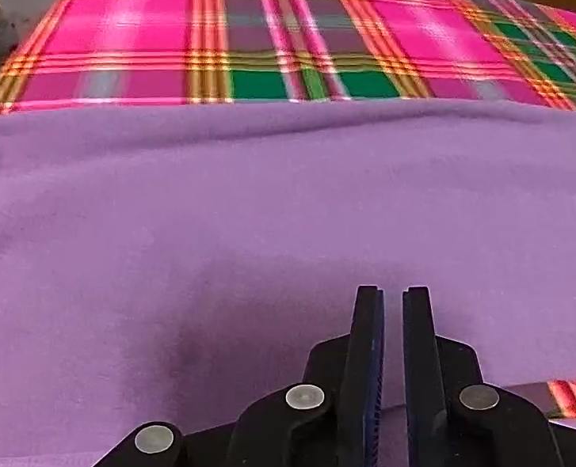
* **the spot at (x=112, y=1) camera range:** 0.386 m
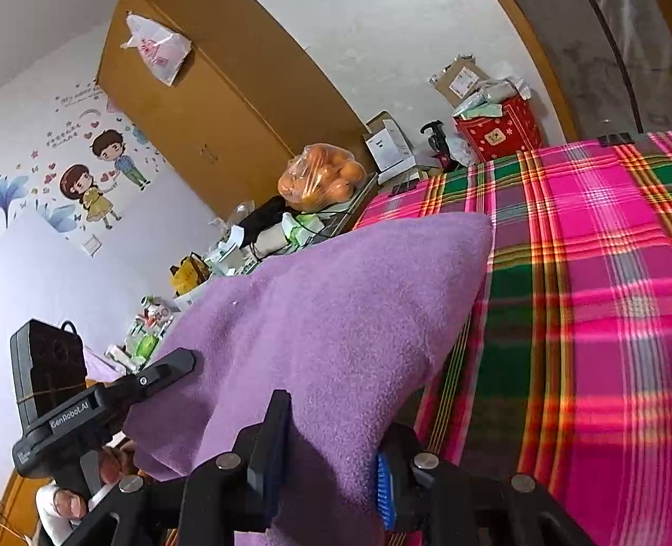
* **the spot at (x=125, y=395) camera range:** 0.166 m
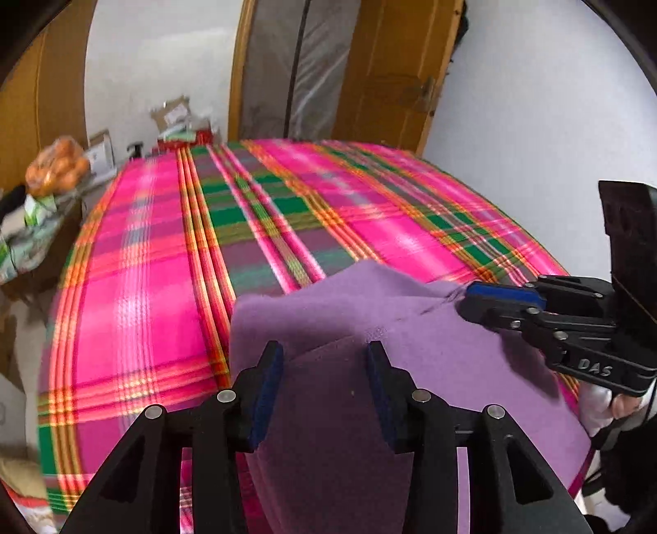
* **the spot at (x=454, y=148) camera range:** 1.058 m
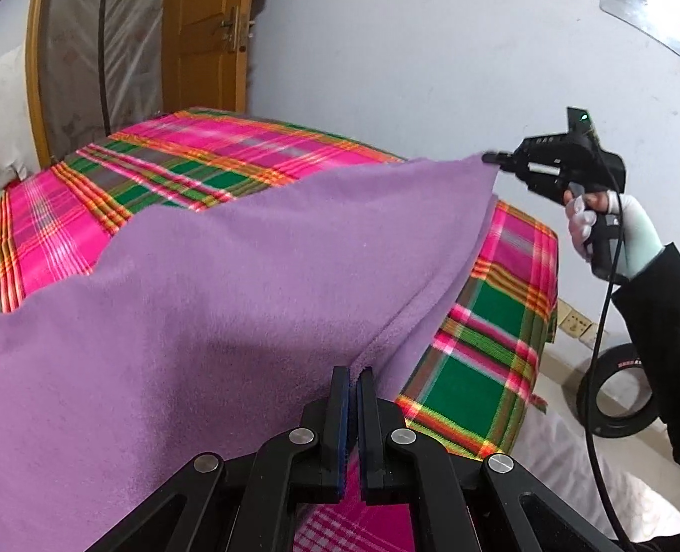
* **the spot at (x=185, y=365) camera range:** 0.127 m
